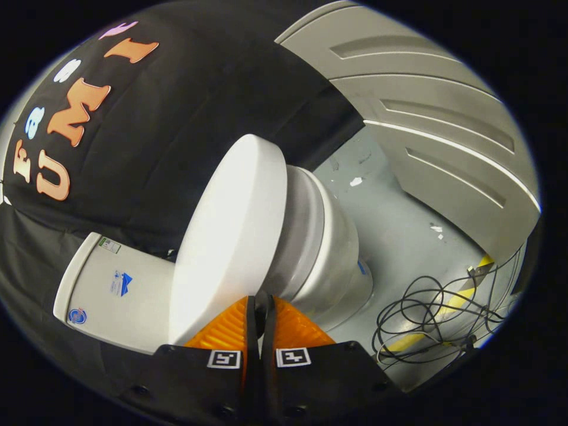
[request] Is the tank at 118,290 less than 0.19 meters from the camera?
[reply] no
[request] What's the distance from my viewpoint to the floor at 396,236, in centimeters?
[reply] 46 centimeters
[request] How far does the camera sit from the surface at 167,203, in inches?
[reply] 37 inches
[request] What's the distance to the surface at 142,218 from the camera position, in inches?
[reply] 37 inches
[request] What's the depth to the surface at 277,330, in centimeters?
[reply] 9 centimeters
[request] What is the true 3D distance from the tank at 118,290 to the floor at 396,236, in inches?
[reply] 30 inches
